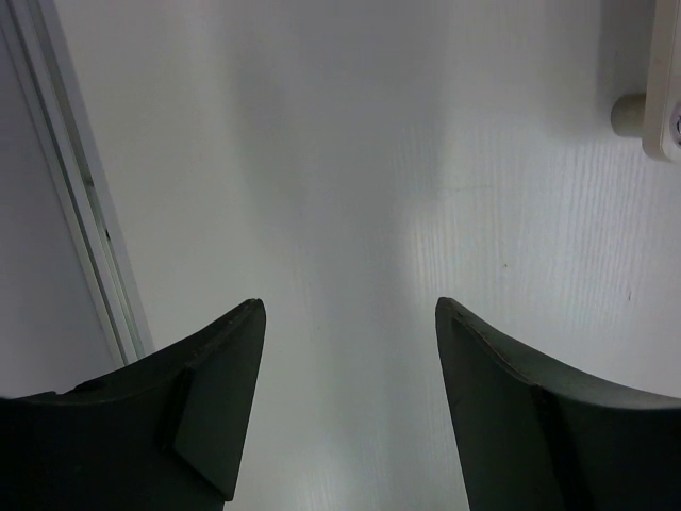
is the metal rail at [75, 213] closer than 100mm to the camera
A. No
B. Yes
A
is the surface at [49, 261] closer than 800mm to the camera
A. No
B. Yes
B
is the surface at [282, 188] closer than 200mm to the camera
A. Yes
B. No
B
